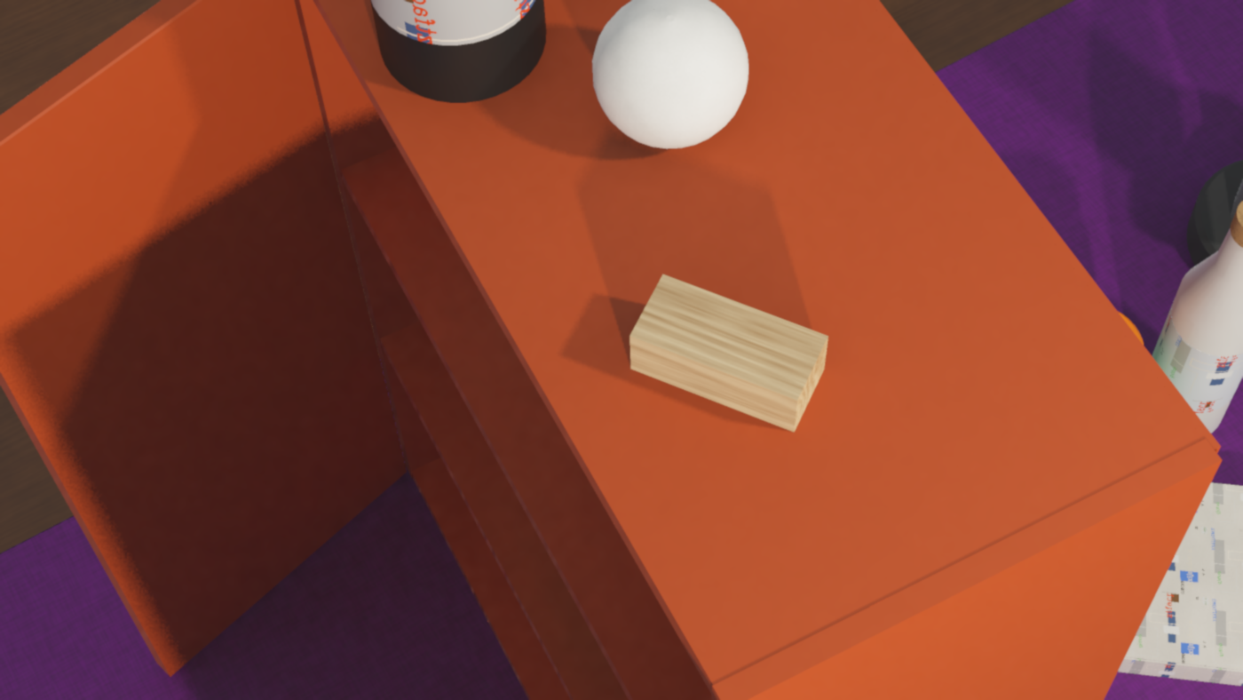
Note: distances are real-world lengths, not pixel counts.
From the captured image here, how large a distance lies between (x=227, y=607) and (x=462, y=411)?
9.34 inches

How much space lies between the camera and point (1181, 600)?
1331 mm

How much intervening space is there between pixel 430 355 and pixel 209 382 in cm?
15.2

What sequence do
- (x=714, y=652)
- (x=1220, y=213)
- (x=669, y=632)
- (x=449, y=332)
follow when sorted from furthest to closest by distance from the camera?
(x=1220, y=213), (x=449, y=332), (x=669, y=632), (x=714, y=652)

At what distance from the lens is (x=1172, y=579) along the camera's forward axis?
1.338 meters

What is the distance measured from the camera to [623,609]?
96.8 centimetres

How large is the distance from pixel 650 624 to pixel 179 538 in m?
0.391

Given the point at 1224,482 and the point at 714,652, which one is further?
the point at 1224,482

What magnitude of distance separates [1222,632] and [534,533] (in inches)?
18.34

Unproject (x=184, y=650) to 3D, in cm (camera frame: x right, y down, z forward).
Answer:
(-28.6, 19.6, 133.1)

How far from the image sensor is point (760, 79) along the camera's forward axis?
908 millimetres

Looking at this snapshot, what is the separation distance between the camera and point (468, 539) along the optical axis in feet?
4.519

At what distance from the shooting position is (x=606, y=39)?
0.853 metres

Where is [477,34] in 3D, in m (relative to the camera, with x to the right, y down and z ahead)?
(-0.061, -0.134, 0.867)

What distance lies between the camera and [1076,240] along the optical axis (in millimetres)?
1505

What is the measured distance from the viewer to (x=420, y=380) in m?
1.239
